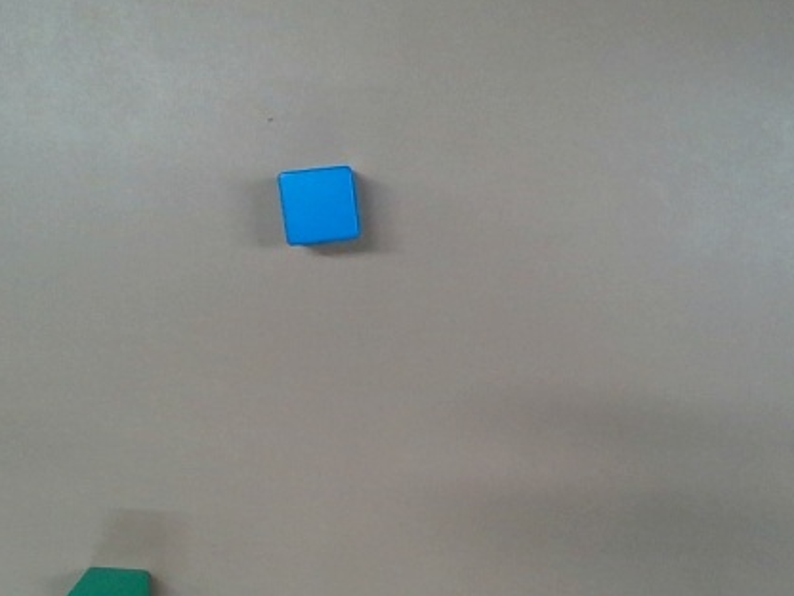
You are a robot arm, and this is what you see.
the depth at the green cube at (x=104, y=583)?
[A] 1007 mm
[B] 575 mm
B
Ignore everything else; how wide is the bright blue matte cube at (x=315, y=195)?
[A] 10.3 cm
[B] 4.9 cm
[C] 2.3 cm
B
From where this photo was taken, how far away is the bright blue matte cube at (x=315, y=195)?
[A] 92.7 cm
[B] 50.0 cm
B
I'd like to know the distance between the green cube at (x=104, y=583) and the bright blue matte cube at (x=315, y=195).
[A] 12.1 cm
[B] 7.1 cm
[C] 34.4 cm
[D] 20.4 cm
C
